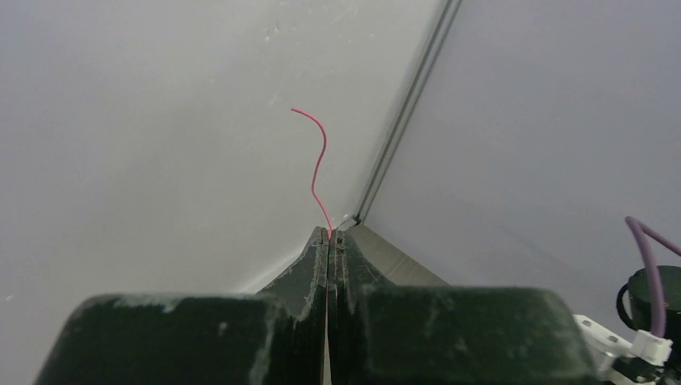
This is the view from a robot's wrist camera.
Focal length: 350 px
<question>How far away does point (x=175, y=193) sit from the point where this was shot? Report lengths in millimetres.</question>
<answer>Roughly 386 millimetres from the viewpoint.</answer>
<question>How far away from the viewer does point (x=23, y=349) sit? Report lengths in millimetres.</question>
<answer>Somewhere near 334 millimetres.</answer>
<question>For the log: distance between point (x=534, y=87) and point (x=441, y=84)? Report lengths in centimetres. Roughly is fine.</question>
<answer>That's roughly 18 centimetres.</answer>
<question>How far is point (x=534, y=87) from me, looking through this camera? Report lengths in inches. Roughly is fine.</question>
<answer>Point (x=534, y=87) sits about 26 inches away.</answer>
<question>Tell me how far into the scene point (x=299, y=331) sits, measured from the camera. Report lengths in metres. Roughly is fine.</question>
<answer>Roughly 0.05 metres.</answer>
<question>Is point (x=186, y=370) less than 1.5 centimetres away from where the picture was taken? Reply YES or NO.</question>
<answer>NO</answer>
